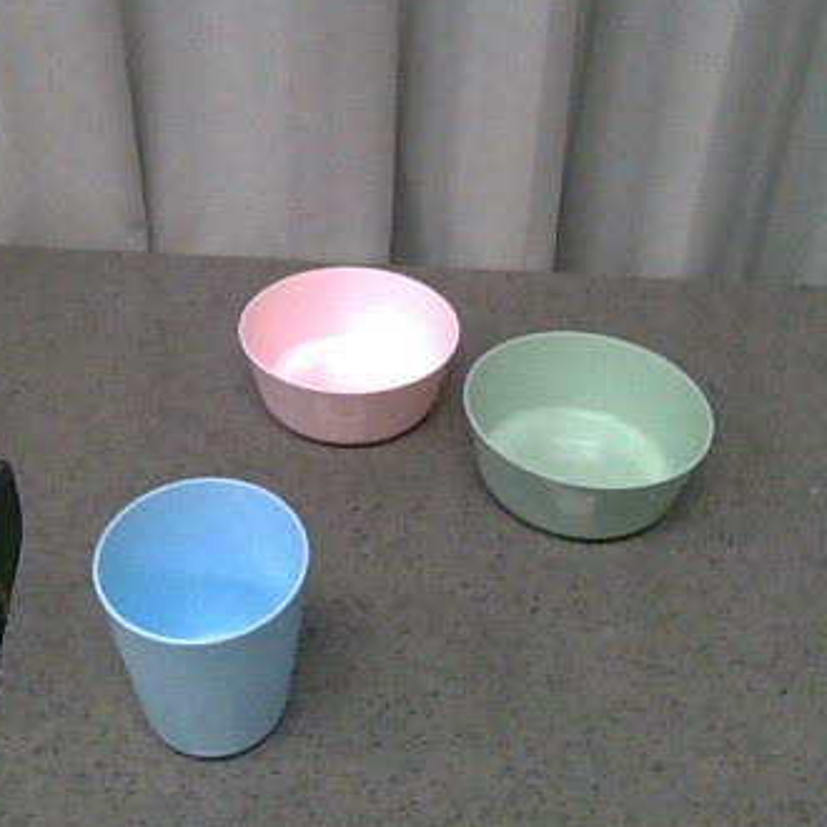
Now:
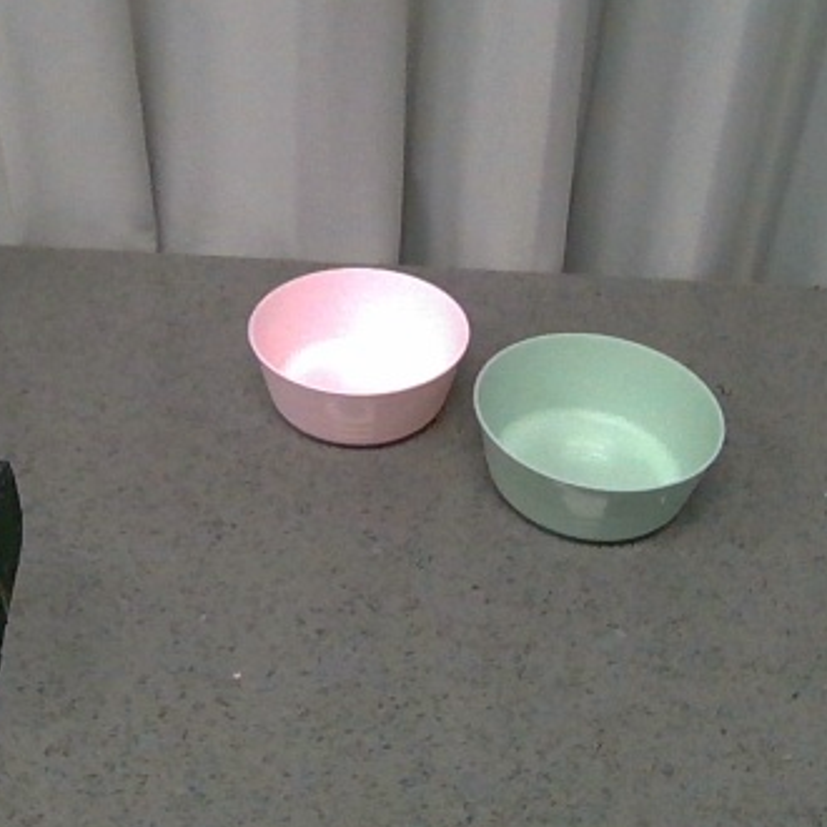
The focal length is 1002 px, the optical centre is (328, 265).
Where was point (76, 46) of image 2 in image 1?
[66, 45]
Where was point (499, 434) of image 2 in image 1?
[489, 433]
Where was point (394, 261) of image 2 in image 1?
[385, 260]
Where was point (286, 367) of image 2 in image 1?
[277, 366]
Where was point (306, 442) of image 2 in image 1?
[297, 441]
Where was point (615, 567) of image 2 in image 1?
[604, 565]
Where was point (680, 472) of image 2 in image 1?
[669, 470]
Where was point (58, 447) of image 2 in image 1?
[49, 447]
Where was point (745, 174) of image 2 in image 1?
[734, 173]
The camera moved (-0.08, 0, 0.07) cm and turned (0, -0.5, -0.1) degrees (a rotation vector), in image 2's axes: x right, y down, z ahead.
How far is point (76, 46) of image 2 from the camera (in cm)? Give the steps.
Same point in image 1: (66, 45)
Lens distortion: small
With the camera's turn undone = (66, 45) rotated by (0, 0.5, 0.1) degrees = (76, 45)
Parallax in y = 45 - 46 = -1 px, too small to triangulate
Depth by eye ~ 62.0 cm
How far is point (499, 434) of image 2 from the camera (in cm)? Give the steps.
Same point in image 1: (489, 433)
Lens distortion: small
With the camera's turn undone = (489, 433) rotated by (0, 0.5, 0.1) degrees = (498, 434)
Parallax in x = 498 - 499 = -1 px, too small to triangulate
Depth by eye ~ 51.7 cm
